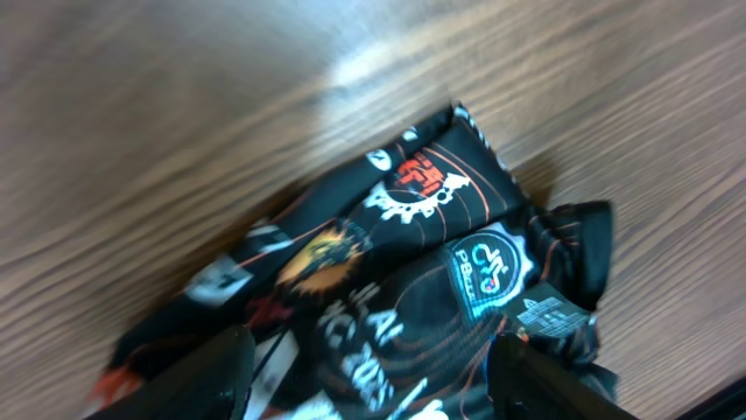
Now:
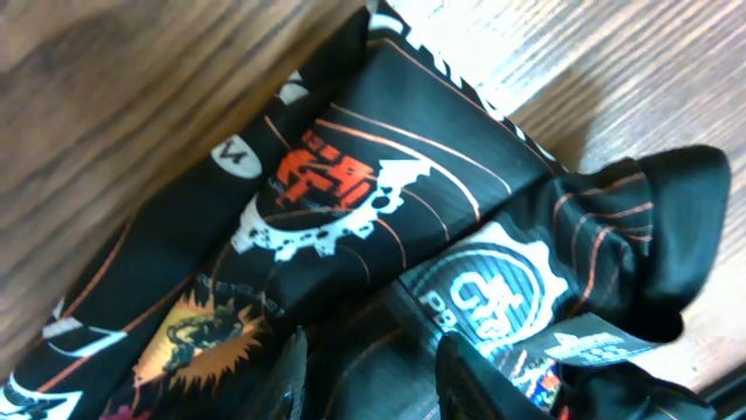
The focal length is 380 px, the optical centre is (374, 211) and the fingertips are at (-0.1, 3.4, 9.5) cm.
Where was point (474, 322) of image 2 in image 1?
[481, 276]
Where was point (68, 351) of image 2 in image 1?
[257, 247]
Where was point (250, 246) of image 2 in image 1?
[373, 205]
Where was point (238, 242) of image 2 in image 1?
[367, 202]
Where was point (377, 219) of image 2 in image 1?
[436, 206]
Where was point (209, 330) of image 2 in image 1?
[333, 252]
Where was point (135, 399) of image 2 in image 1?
[272, 293]
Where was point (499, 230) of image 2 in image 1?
[500, 226]
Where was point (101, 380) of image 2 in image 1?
[263, 272]
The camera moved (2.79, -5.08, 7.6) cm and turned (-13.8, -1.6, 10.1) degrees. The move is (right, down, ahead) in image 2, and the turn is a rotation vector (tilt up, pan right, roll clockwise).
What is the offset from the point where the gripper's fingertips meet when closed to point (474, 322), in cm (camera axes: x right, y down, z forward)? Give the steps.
Match in image 1: (481, 276)
Lens distortion: small
With the camera's turn undone = (481, 276) rotated by (13.8, 1.6, -10.1) degrees = (494, 164)
Disparity in y = 164 - 322 = -158 px
Pixels from centre = 164 - 211 = -47 px
Depth = (focal length · move down - pixels from centre · move ahead) / disparity = (380 · (-5.08) - (-47) · 7.6) / (-158) = (-1930.4 - (-357.2)) / (-158) = -1573.2 / (-158) = 10.0 cm
Right of the camera = (x - centre x) · depth / focal length = (474 - 374) · 10.0 / 380 = 2.6 cm
Down from the camera = (y - centre y) · depth / focal length = (322 - 211) · 10.0 / 380 = 2.9 cm
From the fingertips = (right, down, depth) - fingertips = (2.6, 2.9, 10.0) - (-0.1, 3.4, 9.5) = (2.7, -0.5, 0.5) cm
Between the fingers? maybe
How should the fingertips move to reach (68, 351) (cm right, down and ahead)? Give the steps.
Match in image 1: (257, 247)
Lens distortion: small
With the camera's turn undone = (257, 247) rotated by (13.8, 1.6, -10.1) degrees = (269, 175)
Disparity in x = 269 - 68 = 201 px
Pixels from centre = 269 - 374 = -105 px
Depth = (focal length · move right - pixels from centre · move ahead) / disparity = (380 · 2.79 - (-105) · 7.6) / 201 = (1060.2 - (-798)) / 201 = 1858.2 / 201 = 9.2 cm
Right of the camera ≈ -7.6 cm
Down from the camera ≈ 3.5 cm
From the fingertips = (right, down, depth) - fingertips = (-7.6, 3.5, 9.2) - (-0.1, 3.4, 9.5) = (-7.5, 0.1, -0.3) cm
Between the fingers? no
